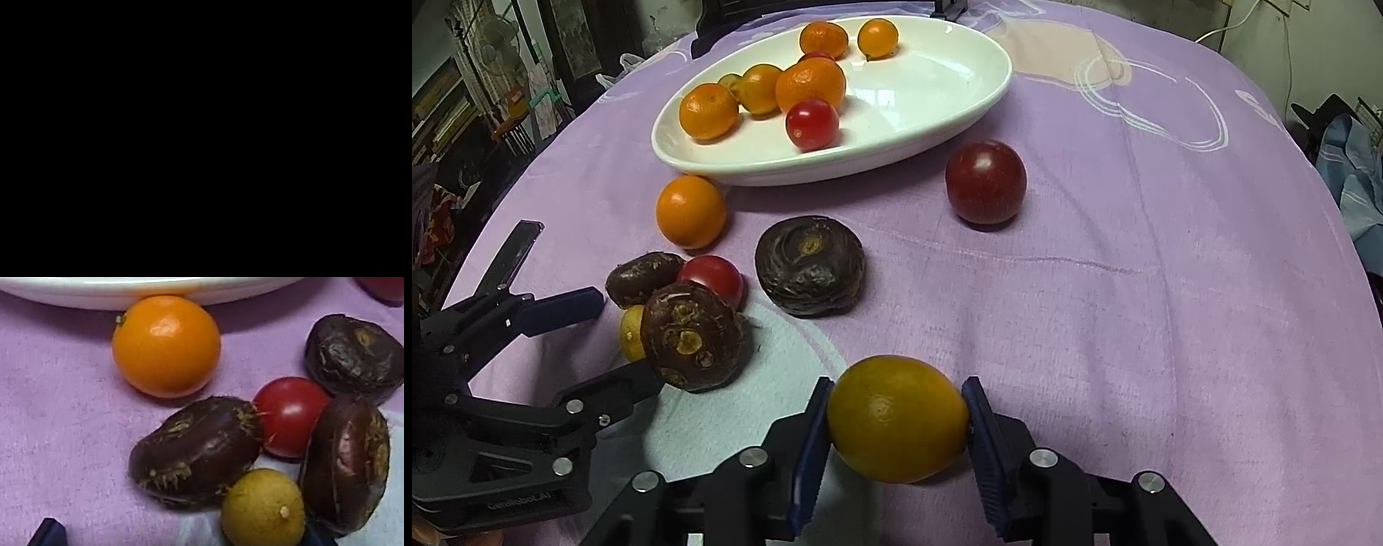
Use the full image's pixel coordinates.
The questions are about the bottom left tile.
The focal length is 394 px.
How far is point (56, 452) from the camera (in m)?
0.135
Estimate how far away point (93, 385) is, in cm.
15.2
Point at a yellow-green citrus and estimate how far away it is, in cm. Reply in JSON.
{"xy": [262, 513], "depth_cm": 10.4}
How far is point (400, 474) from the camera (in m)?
0.136
